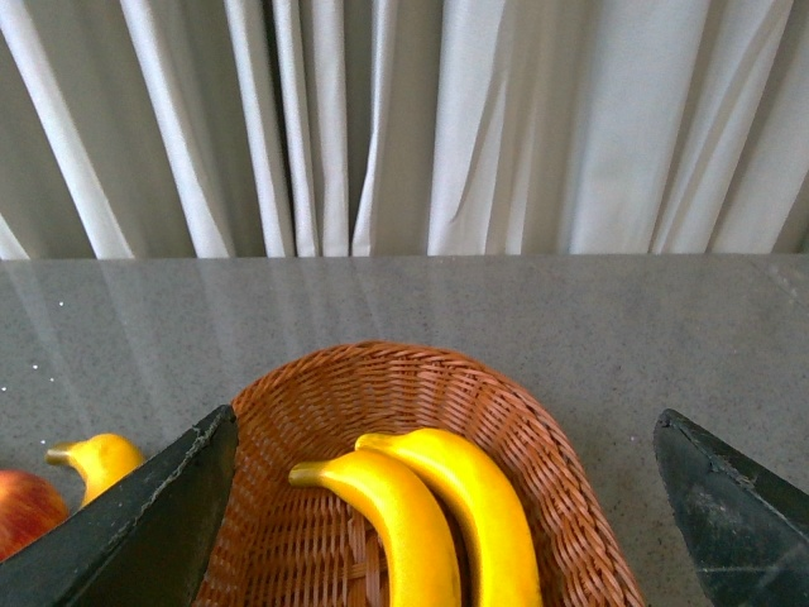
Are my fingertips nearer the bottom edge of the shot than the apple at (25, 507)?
no

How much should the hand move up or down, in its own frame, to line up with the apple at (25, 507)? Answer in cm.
17.1 down

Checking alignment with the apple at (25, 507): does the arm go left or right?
left

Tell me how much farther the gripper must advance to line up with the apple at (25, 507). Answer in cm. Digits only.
11.3

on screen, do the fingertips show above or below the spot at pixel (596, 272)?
below

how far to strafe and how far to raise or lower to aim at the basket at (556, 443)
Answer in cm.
8.6 to the right, 15.9 down

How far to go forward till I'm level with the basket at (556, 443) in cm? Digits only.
15.4

